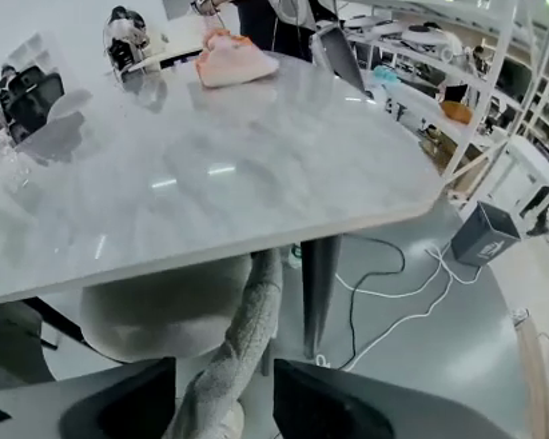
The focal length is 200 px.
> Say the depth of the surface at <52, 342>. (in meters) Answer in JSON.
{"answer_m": 0.513}
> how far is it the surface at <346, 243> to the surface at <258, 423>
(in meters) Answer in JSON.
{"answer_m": 0.843}
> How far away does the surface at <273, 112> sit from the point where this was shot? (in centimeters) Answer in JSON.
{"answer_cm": 16.7}
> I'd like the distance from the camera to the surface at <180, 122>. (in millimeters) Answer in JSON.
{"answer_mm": 164}
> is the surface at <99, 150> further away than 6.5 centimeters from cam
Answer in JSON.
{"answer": true}
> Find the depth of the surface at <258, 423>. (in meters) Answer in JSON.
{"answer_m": 0.458}
